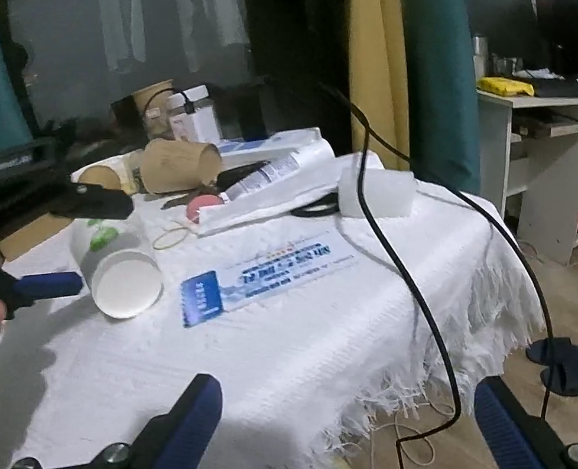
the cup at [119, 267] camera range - 227 millimetres
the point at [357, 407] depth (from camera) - 199 millimetres
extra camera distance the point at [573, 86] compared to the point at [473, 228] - 571 millimetres
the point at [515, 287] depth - 271 millimetres
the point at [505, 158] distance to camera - 806 millimetres
